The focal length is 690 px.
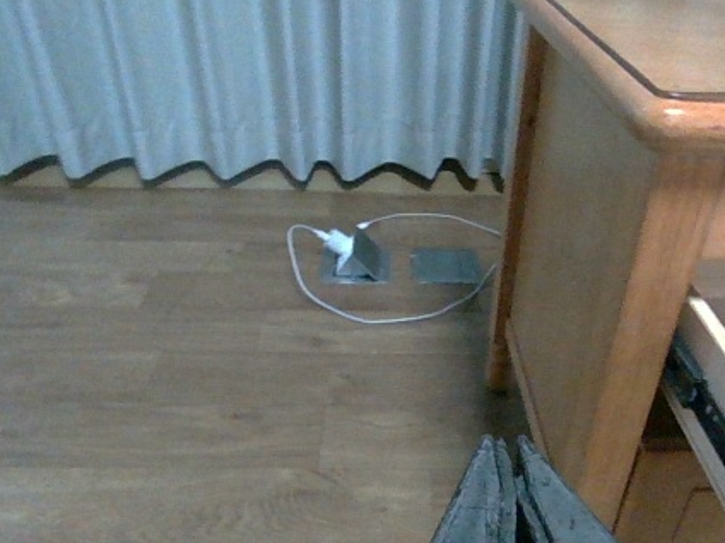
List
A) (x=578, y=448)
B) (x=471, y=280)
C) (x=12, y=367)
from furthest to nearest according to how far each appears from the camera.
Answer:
(x=471, y=280)
(x=12, y=367)
(x=578, y=448)

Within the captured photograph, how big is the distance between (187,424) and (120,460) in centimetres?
9.1

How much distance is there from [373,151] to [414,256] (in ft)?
1.15

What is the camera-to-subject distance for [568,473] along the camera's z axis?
0.51 metres

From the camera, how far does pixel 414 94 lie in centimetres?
144.6

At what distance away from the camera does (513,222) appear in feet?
2.48

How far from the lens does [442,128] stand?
1.48 meters

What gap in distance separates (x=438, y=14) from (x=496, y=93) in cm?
19.6

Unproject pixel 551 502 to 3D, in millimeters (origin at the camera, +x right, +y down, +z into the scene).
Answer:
(23, 28, 78)

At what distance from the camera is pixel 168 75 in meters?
1.43

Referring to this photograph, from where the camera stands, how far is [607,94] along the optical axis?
367 millimetres

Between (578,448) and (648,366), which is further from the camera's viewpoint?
(578,448)

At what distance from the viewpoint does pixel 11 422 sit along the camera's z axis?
0.90 m

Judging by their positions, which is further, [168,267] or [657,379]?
[168,267]

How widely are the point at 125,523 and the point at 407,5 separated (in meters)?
1.04

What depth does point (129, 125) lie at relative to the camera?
57.90 inches

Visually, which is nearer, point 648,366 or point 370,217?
point 648,366

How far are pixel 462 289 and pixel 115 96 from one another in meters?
0.81

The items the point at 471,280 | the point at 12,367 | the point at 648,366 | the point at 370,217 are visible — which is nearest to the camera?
the point at 648,366

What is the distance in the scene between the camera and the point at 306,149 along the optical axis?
1.52 m

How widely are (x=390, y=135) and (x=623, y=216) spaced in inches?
44.87

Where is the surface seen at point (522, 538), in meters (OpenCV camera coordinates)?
(0.019, 0.031, 0.076)

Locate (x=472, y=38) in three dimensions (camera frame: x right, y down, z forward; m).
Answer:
(0.220, -0.459, 1.374)
